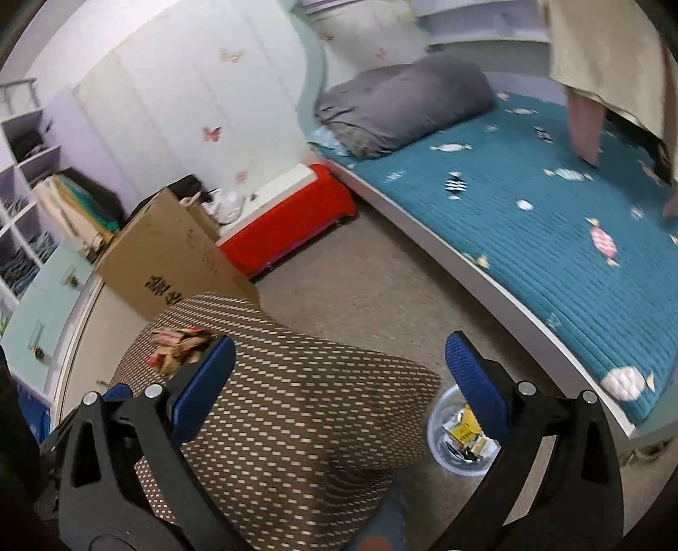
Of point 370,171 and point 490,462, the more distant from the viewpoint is point 370,171.
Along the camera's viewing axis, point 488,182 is 0.704 m out.
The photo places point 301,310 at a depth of 1.276 m.
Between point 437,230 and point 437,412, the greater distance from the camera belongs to point 437,230.
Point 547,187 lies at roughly 0.576 m from the camera.
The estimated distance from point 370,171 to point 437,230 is 0.490 m.
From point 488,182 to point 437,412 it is 0.677 m.
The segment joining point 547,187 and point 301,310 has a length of 1.173 m.
